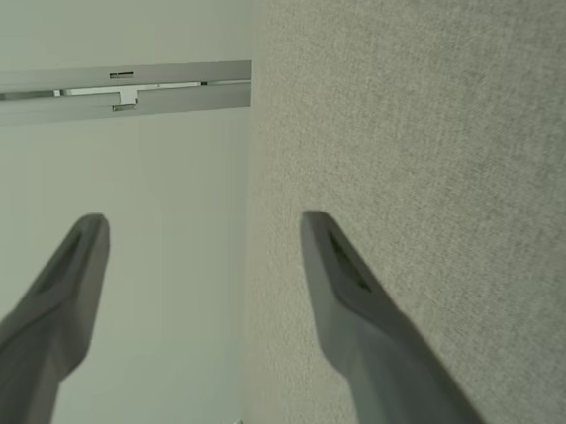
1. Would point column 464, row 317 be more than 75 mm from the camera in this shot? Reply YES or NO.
YES
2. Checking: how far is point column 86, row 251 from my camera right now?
Maybe 88 mm.
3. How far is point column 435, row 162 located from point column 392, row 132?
Roughly 26 mm.
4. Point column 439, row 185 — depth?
Approximately 174 mm.
